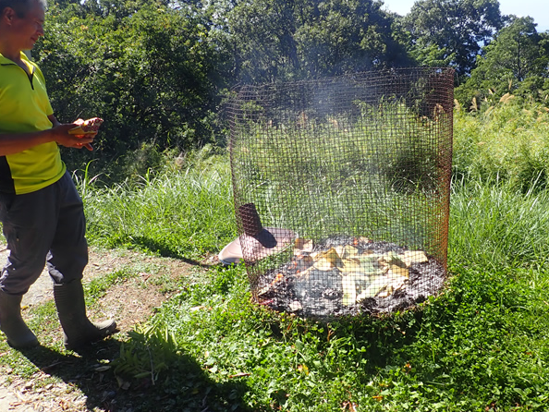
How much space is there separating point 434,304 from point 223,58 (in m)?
14.9

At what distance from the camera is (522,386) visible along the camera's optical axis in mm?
2213

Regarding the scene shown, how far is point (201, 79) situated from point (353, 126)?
1216cm

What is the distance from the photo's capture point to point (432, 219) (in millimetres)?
3029

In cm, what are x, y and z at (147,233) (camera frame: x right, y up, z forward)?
(-127, -27, 457)

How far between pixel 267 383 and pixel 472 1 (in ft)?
139

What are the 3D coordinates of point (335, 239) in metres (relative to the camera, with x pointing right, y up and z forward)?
(0.46, -0.25, 3.41)

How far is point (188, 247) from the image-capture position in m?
4.29

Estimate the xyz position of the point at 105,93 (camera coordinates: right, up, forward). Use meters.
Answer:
(-4.24, 2.83, 11.30)

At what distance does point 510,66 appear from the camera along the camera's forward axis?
2464 cm

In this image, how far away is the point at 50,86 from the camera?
10.5m

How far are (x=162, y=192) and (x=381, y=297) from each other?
129 inches

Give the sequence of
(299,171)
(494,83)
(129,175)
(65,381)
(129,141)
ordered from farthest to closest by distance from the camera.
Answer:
(494,83)
(129,141)
(129,175)
(299,171)
(65,381)

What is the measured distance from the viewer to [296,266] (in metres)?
3.10

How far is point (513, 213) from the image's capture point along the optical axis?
3.57 meters

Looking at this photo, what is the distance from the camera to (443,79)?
8.79 feet

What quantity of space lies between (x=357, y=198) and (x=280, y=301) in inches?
62.1

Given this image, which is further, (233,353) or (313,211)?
(313,211)

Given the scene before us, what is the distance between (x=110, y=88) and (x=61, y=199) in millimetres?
10899

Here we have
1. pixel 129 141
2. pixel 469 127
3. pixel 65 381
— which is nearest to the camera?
pixel 65 381

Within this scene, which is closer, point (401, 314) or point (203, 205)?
point (401, 314)

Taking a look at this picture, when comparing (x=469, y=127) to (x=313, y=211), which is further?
(x=469, y=127)

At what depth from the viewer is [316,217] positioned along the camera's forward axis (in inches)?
151
